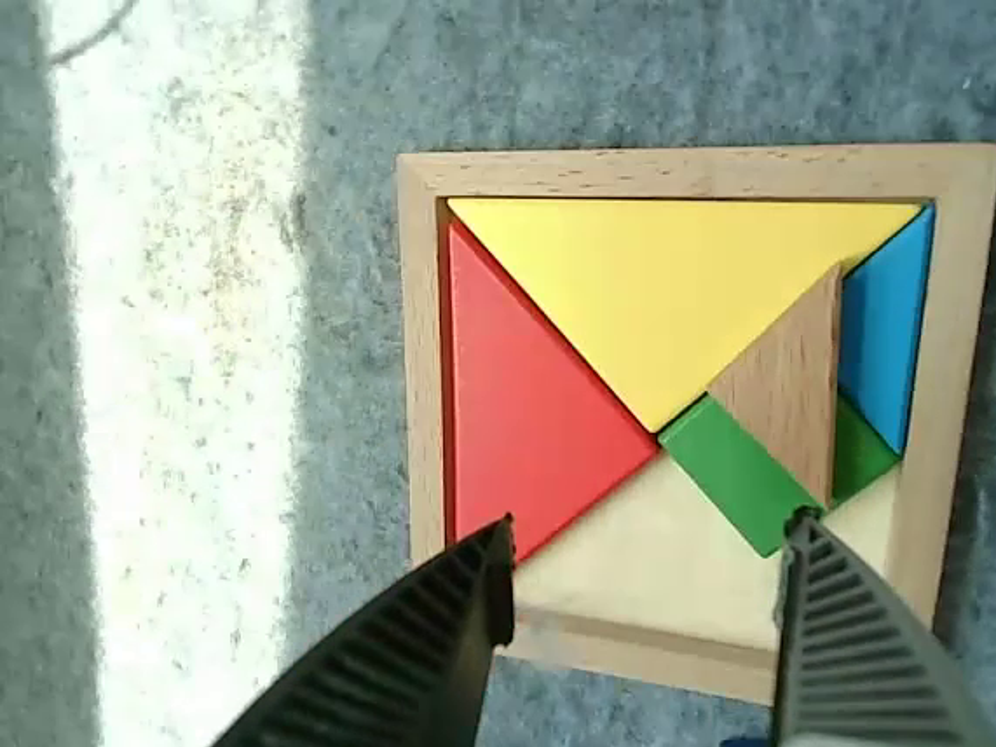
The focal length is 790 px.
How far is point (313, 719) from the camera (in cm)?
8.6
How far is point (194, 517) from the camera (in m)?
0.231
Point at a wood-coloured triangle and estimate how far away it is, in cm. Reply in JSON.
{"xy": [792, 383], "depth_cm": 15.9}
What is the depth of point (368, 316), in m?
0.196
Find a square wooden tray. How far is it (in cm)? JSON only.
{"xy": [961, 376], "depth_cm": 15.2}
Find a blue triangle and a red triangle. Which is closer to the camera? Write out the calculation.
Blue triangle: at (886, 322), depth ≈ 15.3 cm
Red triangle: at (522, 400), depth ≈ 17.9 cm
Comparison: 15.3 < 17.9
Closer to the camera: blue triangle
